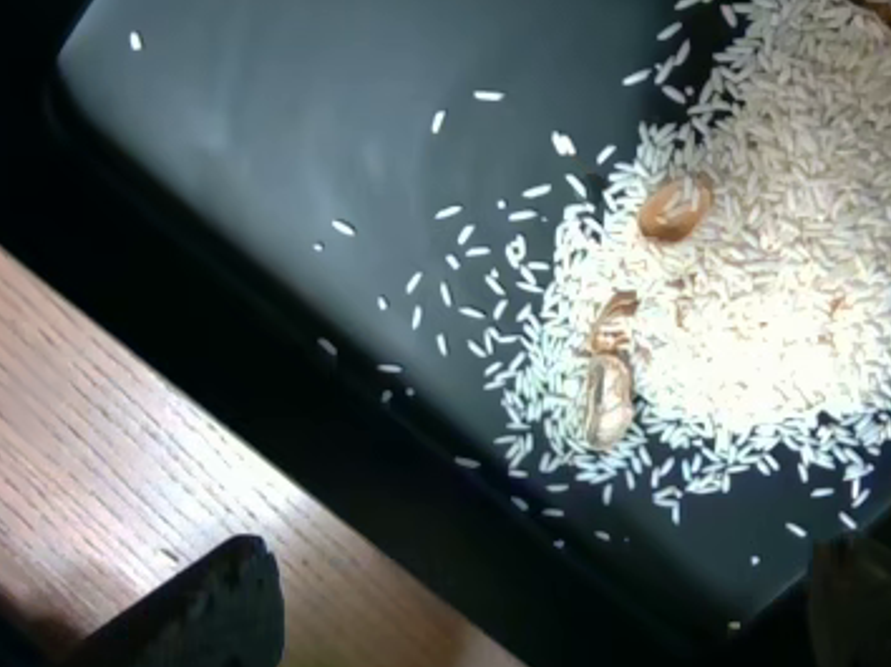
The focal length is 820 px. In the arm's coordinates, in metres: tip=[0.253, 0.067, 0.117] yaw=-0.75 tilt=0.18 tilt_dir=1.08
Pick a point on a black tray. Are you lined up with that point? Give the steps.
Black tray: at (154, 257)
Where the gripper would land: (556, 286)
Error right in the image ≈ -0.104 m
Error up in the image ≈ 0.006 m
Image right, in the arm's axes = (cos(yaw), sin(yaw)) = (cos(-0.75), sin(-0.75)) = (0.732, -0.682)
Image up, in the arm's axes = (-sin(yaw), cos(yaw)) = (0.682, 0.732)
Move = error right · image right + error up · image up = -0.104 · (0.732, -0.682) + 0.006 · (0.682, 0.732) = (-0.072, 0.075) m
New position = tip + move = (0.253, 0.067) + (-0.072, 0.075) = (0.181, 0.142) m
Length of the move = √((-0.072)² + 0.075²) = 0.104 m
Lined up (within 0.02 m)? 0.104 ≥ 0.02, so no
